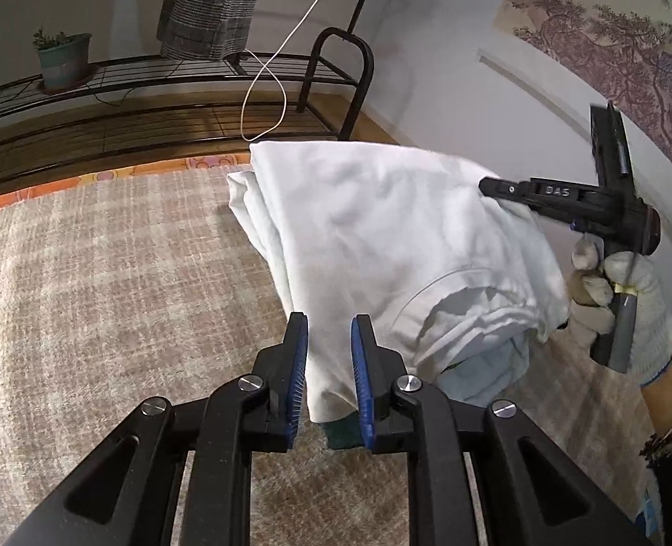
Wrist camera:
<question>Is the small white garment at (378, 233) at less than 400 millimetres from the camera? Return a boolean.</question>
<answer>true</answer>
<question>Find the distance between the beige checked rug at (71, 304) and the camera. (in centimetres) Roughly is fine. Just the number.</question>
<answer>15</answer>
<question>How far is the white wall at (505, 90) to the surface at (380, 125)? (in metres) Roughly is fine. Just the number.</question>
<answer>0.63</answer>
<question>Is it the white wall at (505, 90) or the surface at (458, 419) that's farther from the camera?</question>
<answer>white wall at (505, 90)</answer>
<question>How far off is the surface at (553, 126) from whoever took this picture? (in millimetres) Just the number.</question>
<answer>667</answer>
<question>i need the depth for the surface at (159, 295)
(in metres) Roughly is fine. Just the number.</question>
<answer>0.18</answer>
